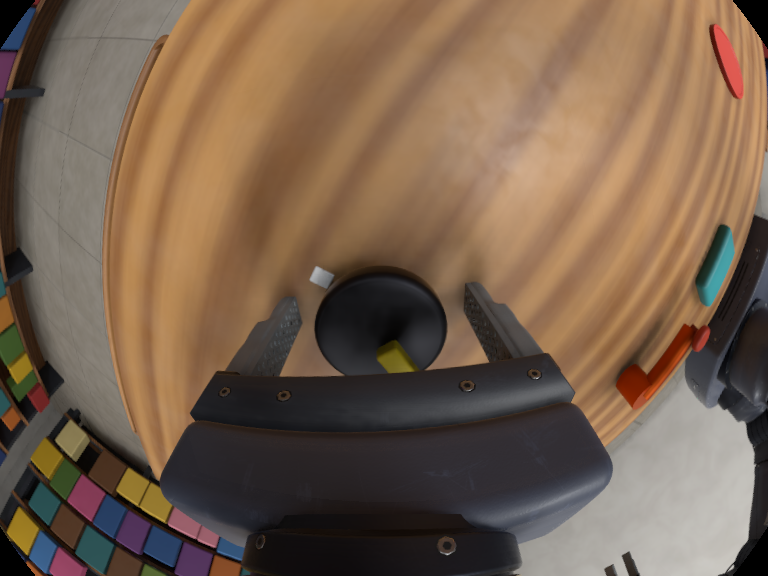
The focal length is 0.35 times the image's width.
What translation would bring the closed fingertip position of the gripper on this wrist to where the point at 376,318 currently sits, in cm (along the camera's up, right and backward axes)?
(-0.5, -0.2, 3.6)

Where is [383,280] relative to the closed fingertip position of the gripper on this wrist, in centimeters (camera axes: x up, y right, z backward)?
(1.3, 0.2, 4.4)

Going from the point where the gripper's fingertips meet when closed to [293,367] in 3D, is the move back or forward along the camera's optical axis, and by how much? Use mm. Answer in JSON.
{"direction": "forward", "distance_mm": 22}

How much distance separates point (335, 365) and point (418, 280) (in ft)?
0.21

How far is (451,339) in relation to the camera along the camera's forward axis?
176 millimetres

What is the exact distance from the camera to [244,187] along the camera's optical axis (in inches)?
5.22

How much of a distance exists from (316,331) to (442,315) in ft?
0.20

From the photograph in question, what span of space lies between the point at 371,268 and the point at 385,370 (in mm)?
56

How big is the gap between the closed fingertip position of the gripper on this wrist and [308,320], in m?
0.05

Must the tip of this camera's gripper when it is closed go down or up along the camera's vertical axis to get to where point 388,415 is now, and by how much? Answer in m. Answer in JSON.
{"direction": "down", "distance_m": 0.021}

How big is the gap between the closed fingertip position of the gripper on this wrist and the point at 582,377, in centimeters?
20.8

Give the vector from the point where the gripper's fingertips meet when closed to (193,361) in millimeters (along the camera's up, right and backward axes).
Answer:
(-53, -159, -22)

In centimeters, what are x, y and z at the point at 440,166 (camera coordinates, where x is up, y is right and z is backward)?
(6.4, 3.0, -13.1)

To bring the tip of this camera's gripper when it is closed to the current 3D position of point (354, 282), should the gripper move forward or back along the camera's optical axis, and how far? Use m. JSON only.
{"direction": "back", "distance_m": 0.043}

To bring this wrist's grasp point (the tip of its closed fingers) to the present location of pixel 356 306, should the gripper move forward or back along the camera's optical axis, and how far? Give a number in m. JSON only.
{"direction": "back", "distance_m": 0.039}

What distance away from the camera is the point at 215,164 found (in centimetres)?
12.6

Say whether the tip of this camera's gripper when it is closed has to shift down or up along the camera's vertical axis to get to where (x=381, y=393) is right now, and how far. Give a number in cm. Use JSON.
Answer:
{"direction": "down", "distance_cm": 1.8}

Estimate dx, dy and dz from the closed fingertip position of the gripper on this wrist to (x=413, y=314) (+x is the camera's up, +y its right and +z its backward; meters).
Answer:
(-0.003, 0.016, 0.037)

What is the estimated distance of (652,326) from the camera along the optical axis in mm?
182

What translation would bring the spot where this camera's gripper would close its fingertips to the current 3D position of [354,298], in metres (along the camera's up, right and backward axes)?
(0.005, -0.011, 0.040)
